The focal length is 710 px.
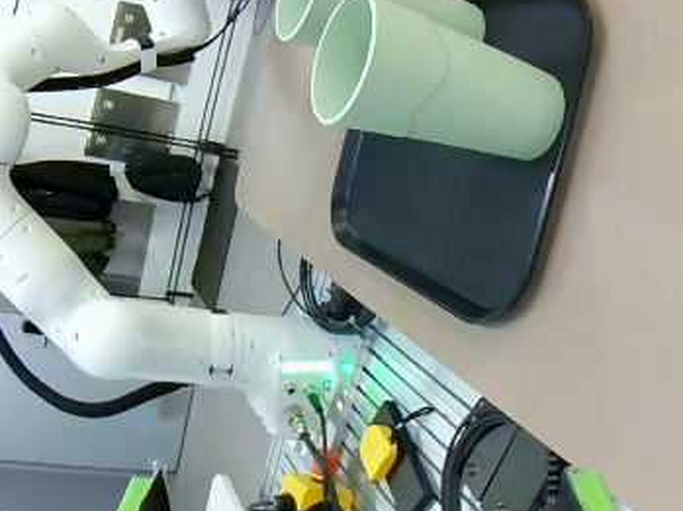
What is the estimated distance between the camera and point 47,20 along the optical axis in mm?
968

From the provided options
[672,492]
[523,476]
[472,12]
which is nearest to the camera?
[672,492]

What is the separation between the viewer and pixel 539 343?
46.7 centimetres

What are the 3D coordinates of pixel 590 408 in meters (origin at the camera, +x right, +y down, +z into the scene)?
(0.154, 0.093, 0.413)

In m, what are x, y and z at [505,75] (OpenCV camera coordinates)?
(0.107, -0.118, 0.445)

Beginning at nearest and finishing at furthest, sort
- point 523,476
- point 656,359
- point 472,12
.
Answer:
1. point 656,359
2. point 472,12
3. point 523,476

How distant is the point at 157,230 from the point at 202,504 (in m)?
1.745

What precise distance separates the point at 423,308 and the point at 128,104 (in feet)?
12.766

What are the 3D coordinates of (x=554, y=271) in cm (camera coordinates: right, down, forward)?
(14.3, 1.0, 46.2)

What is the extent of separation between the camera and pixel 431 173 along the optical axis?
2.017 ft

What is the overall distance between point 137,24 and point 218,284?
169.1 centimetres

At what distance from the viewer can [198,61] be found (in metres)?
4.195

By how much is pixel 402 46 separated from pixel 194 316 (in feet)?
2.110

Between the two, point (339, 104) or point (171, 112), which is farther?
point (171, 112)

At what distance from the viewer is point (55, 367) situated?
403.2 cm

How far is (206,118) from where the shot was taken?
169.15 inches

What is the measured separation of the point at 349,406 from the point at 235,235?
3.283 metres

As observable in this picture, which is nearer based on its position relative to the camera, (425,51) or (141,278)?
(425,51)

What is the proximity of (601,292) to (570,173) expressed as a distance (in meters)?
0.089

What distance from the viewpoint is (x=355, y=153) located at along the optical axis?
0.750m

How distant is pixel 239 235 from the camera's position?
413.3cm

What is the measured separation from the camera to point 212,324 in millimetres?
969

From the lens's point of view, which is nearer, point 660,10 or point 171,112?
point 660,10
